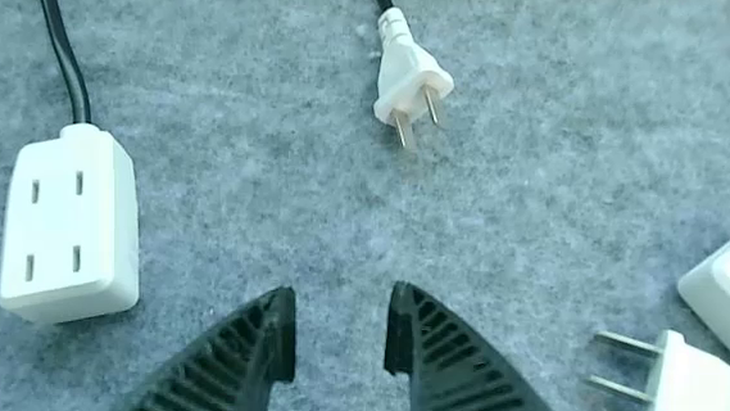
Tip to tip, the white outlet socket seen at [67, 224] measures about 55 mm.
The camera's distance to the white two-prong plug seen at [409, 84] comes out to 171 mm.
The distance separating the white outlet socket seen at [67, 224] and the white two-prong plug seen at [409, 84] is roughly 102 mm.
